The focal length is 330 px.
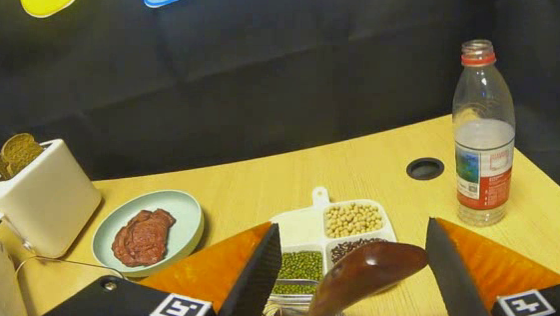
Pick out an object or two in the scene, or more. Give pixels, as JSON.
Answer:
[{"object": "water bottle", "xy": [483, 150]}]

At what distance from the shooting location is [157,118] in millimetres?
596

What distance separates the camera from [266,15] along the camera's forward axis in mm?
478

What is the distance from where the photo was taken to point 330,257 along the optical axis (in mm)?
320

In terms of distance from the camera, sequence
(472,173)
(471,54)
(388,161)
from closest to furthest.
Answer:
(471,54), (472,173), (388,161)

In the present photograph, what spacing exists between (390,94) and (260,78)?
230 millimetres

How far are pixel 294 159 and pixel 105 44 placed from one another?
1.464 feet

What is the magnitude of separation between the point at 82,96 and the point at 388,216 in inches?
25.20

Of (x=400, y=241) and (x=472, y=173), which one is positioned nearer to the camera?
(x=472, y=173)

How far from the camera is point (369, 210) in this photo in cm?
36.3

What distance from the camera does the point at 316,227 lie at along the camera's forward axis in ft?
1.203

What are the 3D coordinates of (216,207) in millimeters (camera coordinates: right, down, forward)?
(-98, 87, 476)

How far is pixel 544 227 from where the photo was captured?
24.5cm

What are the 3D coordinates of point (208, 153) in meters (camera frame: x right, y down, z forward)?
(-0.141, -0.006, 0.621)

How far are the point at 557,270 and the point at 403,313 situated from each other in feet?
0.492

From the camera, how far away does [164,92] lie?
56.8 cm

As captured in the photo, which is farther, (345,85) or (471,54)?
(345,85)

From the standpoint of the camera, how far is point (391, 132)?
1.697ft
